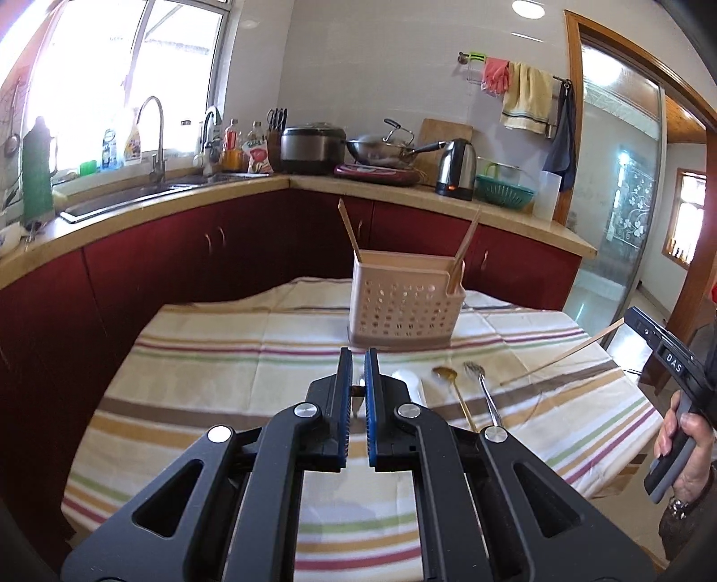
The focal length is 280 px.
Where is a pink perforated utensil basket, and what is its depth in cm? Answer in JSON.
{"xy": [402, 304], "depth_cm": 41.5}
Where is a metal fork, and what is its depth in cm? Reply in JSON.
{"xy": [474, 370], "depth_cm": 41.6}
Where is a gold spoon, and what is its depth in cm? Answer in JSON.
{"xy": [449, 374], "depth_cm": 40.2}
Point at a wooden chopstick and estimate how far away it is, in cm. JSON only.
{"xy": [543, 366], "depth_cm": 42.5}
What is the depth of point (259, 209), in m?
0.887
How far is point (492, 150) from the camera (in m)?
1.126
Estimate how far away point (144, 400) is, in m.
0.271
